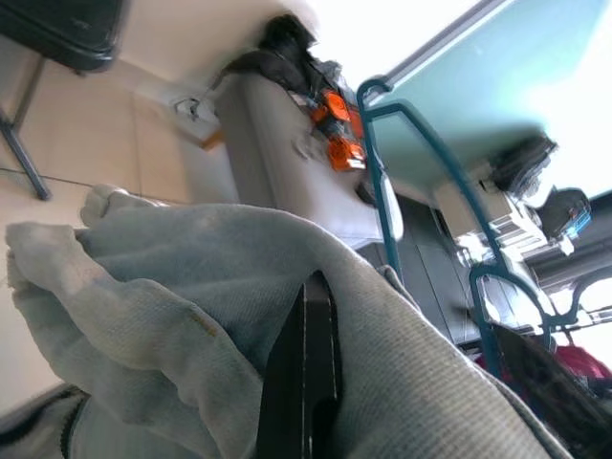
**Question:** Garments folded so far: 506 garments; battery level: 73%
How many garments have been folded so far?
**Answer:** 506 garments

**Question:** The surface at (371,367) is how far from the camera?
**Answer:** Roughly 76 millimeters from the viewpoint.

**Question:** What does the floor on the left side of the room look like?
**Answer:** Pale tiles with dark lines

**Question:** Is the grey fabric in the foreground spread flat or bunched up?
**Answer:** Bunched up in folds

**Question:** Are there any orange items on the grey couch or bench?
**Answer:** Yes, there are

